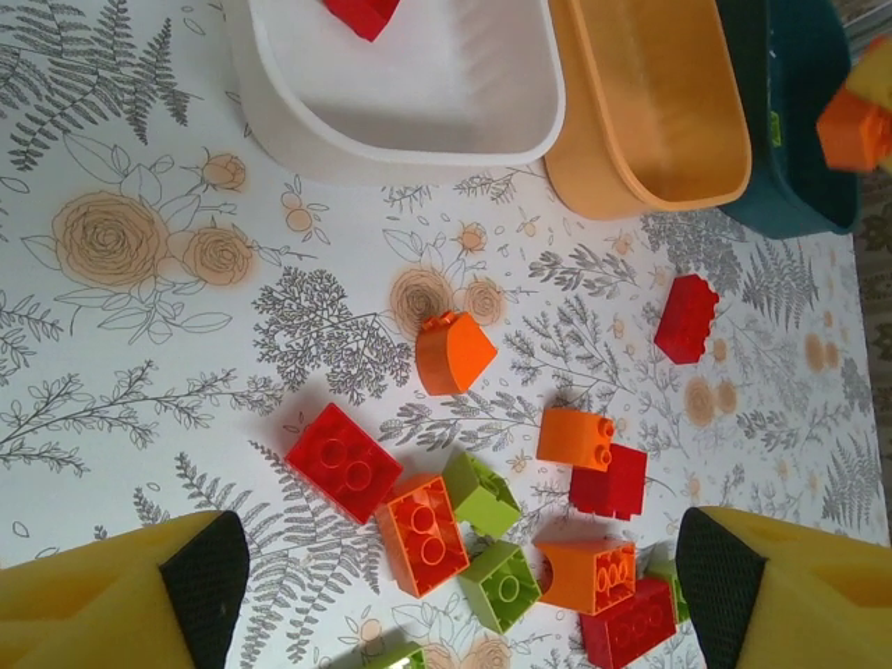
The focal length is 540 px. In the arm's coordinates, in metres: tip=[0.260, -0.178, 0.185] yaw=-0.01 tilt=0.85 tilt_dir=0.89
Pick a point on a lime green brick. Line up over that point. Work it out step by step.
Lime green brick: pixel (481, 498)
Where the gripper would land: (229, 477)
Gap right in the picture ≈ 0.109 m
Gap up in the picture ≈ -0.014 m
Picture right, in the arm's axes = (cos(yaw), sin(yaw)) = (cos(-0.01), sin(-0.01)) = (1.000, -0.010)
Picture up, in the arm's axes = (-sin(yaw), cos(yaw)) = (0.010, 1.000)
Move = gap right × picture right + gap up × picture up = 0.109 × (1.000, -0.010) + (-0.014) × (0.010, 1.000) = (0.109, -0.015) m
Goal = tip + move = (0.260, -0.178) + (0.109, -0.015) = (0.369, -0.193) m
Length of the move = √(0.109² + (-0.015)²) = 0.110 m
Lined up to begin with (within 0.02 m)? 0.110 ≥ 0.02, so no
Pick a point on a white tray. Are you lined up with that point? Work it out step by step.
White tray: pixel (453, 94)
Where the gripper would land: (229, 477)
Gap right in the picture ≈ 0.113 m
Gap up in the picture ≈ 0.217 m
Picture right, in the arm's axes = (cos(yaw), sin(yaw)) = (cos(-0.01), sin(-0.01)) = (1.000, -0.010)
Picture up, in the arm's axes = (-sin(yaw), cos(yaw)) = (0.010, 1.000)
Move = gap right × picture right + gap up × picture up = 0.113 × (1.000, -0.010) + 0.217 × (0.010, 1.000) = (0.115, 0.216) m
Goal = tip + move = (0.260, -0.178) + (0.115, 0.216) = (0.375, 0.038) m
Length of the move = √(0.115² + 0.216²) = 0.245 m
Lined up (within 0.02 m)? 0.245 ≥ 0.02, so no
